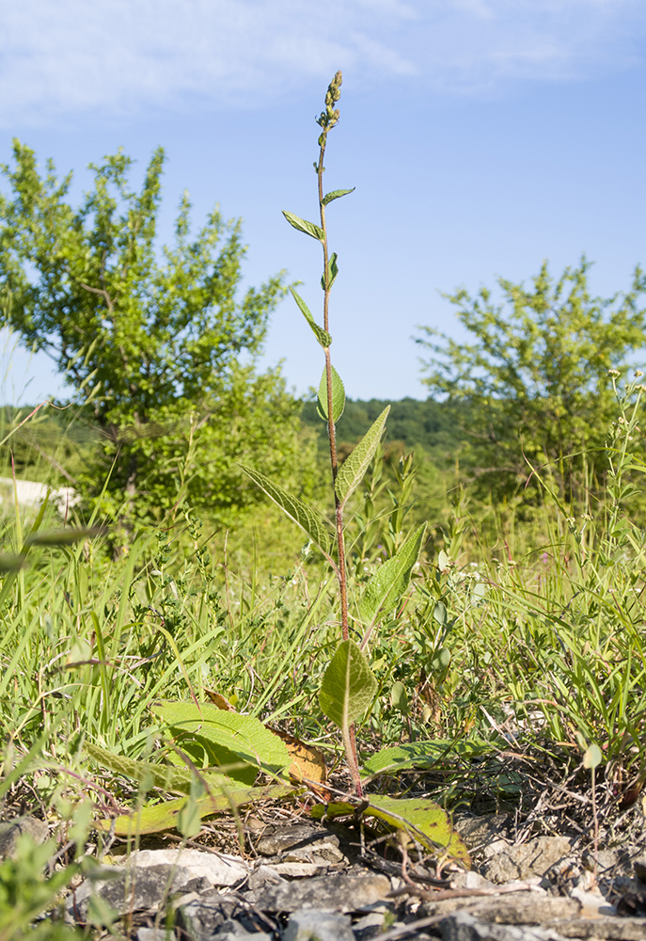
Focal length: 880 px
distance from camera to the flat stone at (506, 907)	51 cm.
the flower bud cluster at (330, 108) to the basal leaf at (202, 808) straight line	50 cm.
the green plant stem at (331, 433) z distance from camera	62 cm.
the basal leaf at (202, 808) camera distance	62 cm.
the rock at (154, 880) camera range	58 cm.
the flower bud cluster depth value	61 cm.
